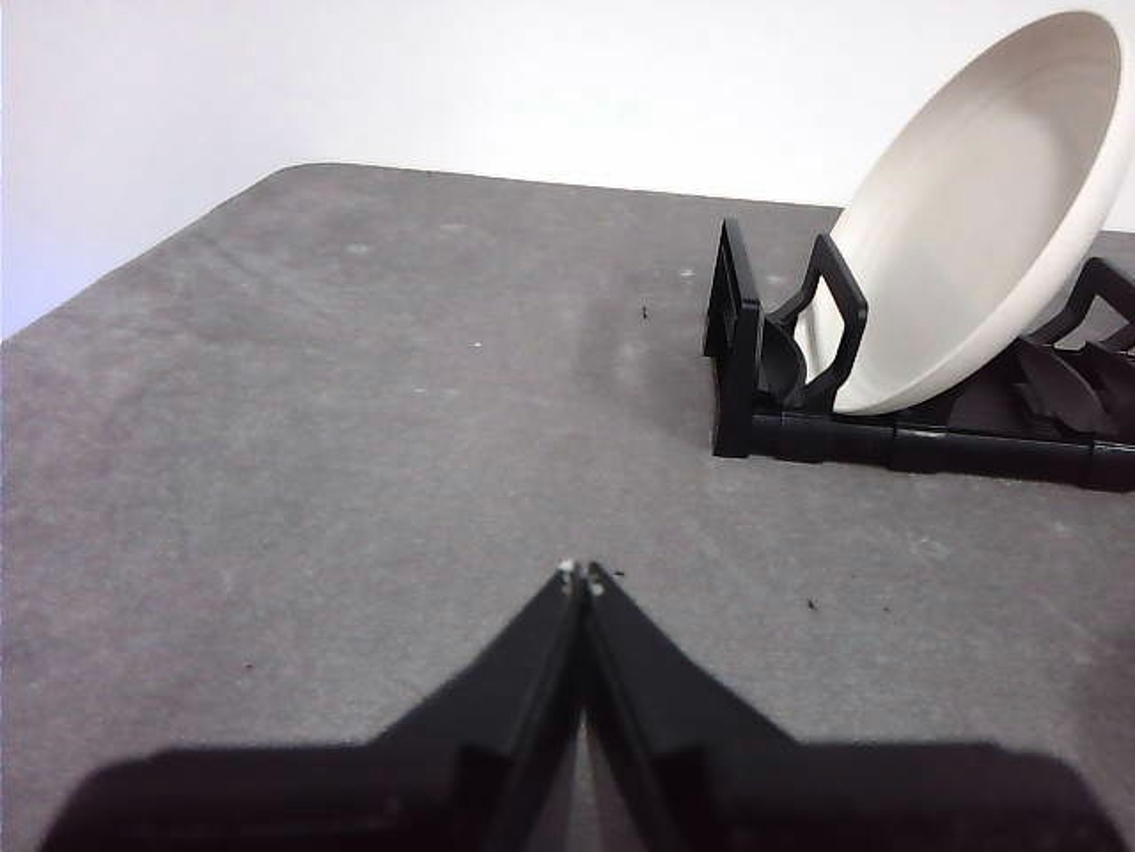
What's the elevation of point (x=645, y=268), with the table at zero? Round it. approx. 0in
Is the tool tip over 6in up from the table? no
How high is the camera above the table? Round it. approx. 8in
